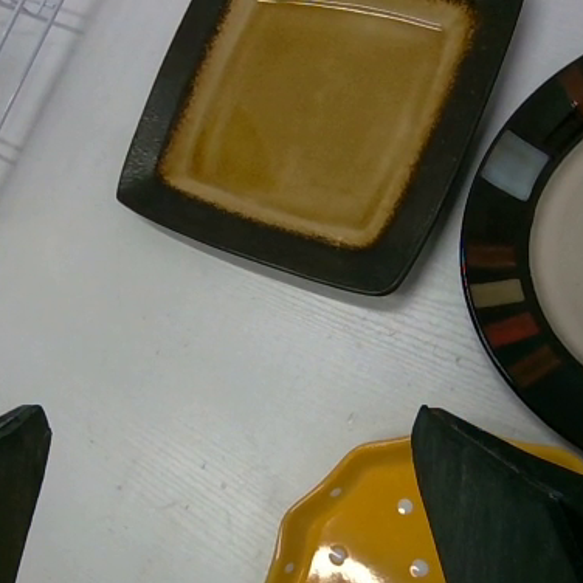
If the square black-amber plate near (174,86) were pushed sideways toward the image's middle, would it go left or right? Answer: Right
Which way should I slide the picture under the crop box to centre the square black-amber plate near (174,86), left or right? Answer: Right
